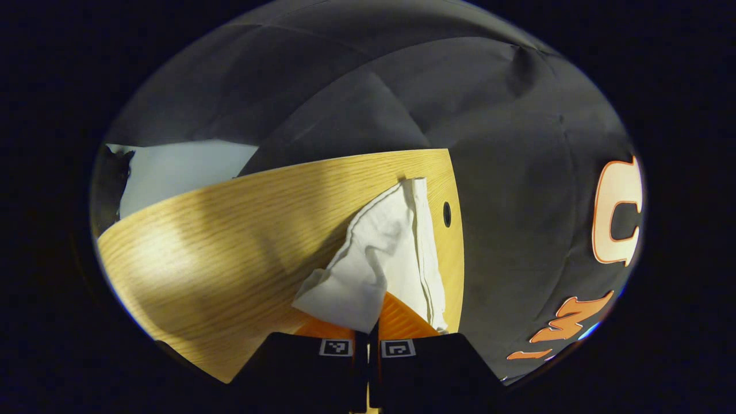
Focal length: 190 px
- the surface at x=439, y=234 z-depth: 12.9 inches
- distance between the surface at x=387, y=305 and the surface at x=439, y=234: 10.2 inches
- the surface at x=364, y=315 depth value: 3.5 inches
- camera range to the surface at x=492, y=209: 17.0 inches
